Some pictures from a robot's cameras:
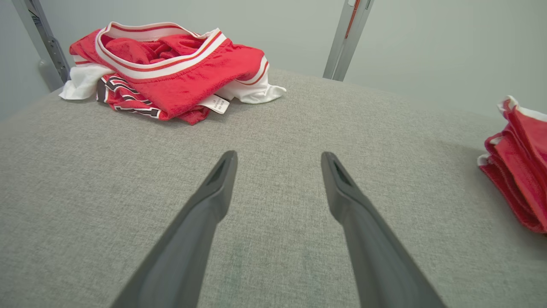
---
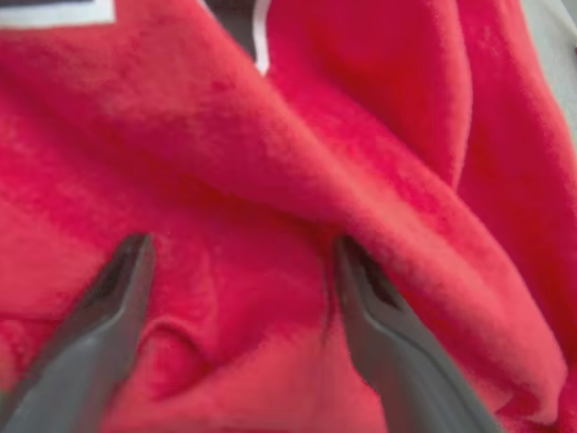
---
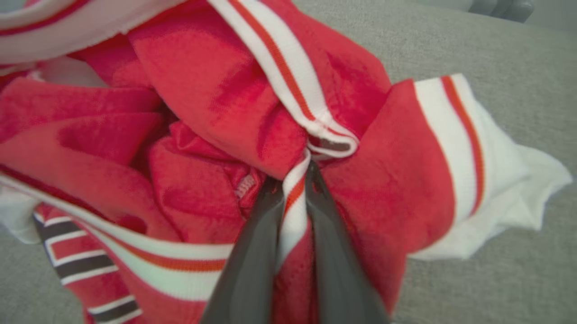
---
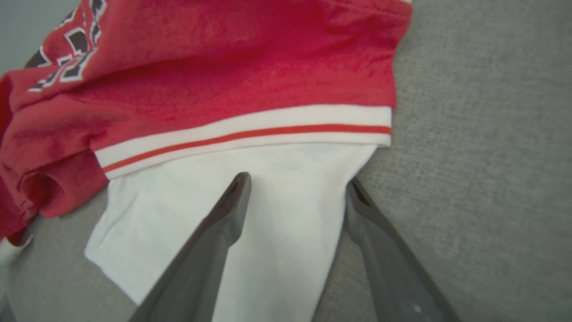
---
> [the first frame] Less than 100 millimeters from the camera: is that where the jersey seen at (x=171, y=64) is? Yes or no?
No
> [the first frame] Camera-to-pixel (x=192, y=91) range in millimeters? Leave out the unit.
219
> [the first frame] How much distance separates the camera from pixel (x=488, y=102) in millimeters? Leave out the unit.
721
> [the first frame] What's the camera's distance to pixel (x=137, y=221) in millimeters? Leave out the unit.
151
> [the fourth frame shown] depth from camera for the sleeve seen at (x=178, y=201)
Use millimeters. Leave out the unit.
121
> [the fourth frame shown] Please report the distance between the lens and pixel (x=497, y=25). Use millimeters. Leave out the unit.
102
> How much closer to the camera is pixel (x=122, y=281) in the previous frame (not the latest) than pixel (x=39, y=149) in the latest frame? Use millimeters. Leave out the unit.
35
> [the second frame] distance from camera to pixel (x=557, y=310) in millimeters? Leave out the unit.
145
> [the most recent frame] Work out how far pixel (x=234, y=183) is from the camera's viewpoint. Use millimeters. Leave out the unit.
97
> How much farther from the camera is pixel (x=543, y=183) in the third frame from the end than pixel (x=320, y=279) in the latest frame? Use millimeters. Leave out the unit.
52
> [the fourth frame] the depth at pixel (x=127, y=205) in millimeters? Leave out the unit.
131
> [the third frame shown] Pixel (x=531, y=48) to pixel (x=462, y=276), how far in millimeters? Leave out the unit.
170
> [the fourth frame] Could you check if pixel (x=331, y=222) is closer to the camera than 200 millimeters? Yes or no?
Yes
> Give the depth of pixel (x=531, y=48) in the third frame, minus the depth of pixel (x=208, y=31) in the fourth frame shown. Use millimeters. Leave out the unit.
43
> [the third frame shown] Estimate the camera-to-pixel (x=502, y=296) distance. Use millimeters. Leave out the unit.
80
